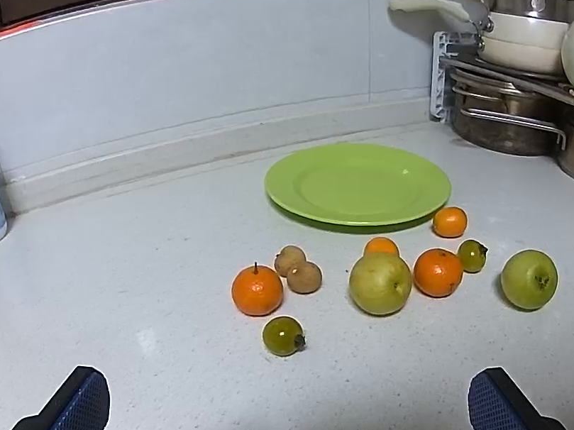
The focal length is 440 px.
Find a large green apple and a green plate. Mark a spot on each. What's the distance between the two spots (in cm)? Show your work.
Large green apple: at (381, 284), depth ≈ 32.0 cm
Green plate: at (358, 185), depth ≈ 52.6 cm
Offset across the image ≈ 10.4 cm
Depth offset = 52.6 - 32.0 = 20.6 cm
Distance = √(offset across the image² + depth offset²) = √(10.4² + 20.6²) = 23.1 cm
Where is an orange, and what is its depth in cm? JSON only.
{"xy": [257, 290], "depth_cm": 33.6}
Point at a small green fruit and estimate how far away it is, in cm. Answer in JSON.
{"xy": [284, 336], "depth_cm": 30.4}
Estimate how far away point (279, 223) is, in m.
0.470
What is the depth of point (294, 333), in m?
0.306
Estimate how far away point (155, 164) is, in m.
0.597
